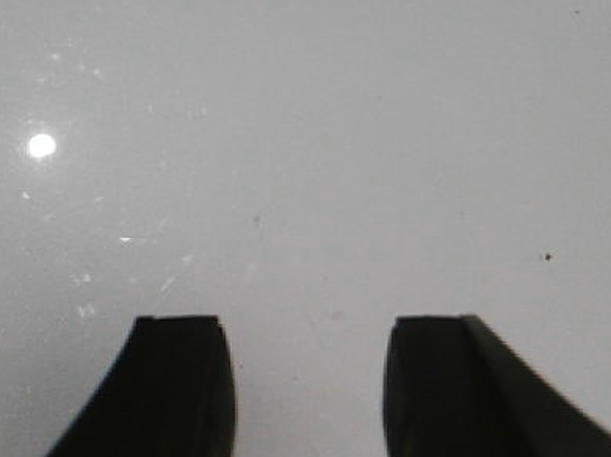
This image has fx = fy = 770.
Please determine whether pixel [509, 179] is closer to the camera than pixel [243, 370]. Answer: no
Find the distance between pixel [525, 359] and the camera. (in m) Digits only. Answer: 0.376
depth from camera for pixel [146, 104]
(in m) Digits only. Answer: 0.415
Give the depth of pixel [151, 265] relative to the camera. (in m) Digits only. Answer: 0.376
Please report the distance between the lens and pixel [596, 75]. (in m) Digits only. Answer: 0.456
